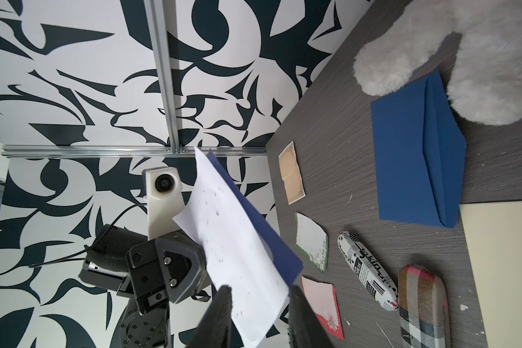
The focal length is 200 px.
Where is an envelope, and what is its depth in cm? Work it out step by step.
Pixel: (417, 137)
Endpoints: (374, 154), (465, 147)
Span in pixels = sqrt((465 - 374)**2 + (154 - 147)**2) = 91 px
Actual span ~ 14.8 cm
Distance from the camera = focal length * actual span / span in pixels = 200 * 14.8 / 91 = 32.5 cm
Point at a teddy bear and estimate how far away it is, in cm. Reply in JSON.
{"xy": [498, 84], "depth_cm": 19.3}
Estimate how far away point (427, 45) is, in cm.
23.9
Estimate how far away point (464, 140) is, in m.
0.279
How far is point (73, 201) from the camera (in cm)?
72.1
